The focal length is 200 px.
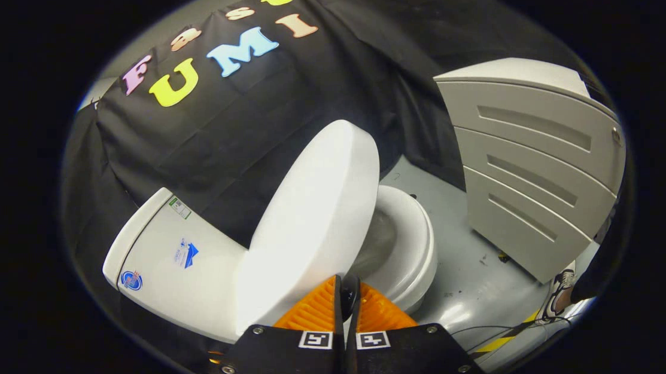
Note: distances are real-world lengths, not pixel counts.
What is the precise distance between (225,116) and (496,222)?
1.166m

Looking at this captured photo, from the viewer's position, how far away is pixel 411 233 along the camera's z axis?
27.8 centimetres

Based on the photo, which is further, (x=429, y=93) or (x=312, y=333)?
(x=429, y=93)

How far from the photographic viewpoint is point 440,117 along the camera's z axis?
31.77 inches

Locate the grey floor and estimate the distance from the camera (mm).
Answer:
(475, 275), 399 mm

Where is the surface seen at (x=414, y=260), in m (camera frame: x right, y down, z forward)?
(0.112, 0.117, 0.238)

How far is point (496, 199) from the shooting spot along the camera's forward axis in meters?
0.322

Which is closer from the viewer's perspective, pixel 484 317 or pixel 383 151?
pixel 484 317

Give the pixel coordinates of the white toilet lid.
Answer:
(313,215)

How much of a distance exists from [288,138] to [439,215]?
2.589 ft

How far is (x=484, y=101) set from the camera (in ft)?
0.677

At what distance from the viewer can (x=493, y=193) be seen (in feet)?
1.050

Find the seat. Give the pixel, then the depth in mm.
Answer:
[416,245], 256 mm

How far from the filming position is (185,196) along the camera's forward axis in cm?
84.0

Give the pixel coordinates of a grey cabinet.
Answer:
(535, 161)

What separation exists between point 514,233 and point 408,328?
45.3 cm

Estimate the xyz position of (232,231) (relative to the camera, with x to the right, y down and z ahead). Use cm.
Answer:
(-58.0, 27.9, 99.0)

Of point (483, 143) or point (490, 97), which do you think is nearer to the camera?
point (490, 97)

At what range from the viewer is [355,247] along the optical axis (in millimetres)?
133

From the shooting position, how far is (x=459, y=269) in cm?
44.4

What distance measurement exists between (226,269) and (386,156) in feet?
3.436

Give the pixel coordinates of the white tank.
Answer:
(170, 256)

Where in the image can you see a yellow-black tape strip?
(505, 340)
